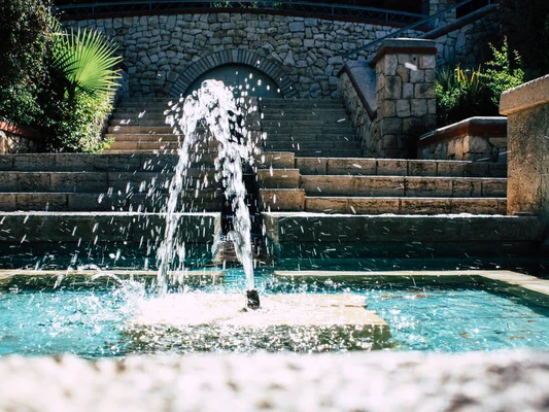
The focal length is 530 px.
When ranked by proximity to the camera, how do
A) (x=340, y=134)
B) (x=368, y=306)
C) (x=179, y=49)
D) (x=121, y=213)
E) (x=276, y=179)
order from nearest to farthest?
(x=368, y=306) < (x=121, y=213) < (x=276, y=179) < (x=340, y=134) < (x=179, y=49)

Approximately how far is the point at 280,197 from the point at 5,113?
15.5 feet

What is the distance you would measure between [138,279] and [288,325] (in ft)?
4.91

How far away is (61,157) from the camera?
6200mm

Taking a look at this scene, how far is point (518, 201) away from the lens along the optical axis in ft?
15.4

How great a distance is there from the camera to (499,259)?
4.40 metres

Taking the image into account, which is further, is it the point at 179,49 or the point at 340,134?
the point at 179,49

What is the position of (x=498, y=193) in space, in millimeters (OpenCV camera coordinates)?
(2452, -141, 5801)

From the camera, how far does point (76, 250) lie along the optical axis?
4387 millimetres

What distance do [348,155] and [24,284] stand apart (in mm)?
6746

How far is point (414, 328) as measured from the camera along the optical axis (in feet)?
8.04

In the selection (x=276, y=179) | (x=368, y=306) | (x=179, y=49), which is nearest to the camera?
(x=368, y=306)

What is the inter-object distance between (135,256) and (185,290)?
1208mm

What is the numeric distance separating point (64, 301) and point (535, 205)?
377 cm

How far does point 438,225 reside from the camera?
4.33 meters

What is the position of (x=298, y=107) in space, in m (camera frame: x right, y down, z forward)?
(0.51, -2.10, 11.32)

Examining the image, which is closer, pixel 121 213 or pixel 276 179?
pixel 121 213

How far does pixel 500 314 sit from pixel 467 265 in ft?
5.15

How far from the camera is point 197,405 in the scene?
2.07 ft

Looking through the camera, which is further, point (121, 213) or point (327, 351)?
point (121, 213)

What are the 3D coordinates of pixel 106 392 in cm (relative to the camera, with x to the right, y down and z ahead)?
(-21, 23, 65)

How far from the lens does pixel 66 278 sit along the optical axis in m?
3.44

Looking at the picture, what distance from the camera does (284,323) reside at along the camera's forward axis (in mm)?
2301
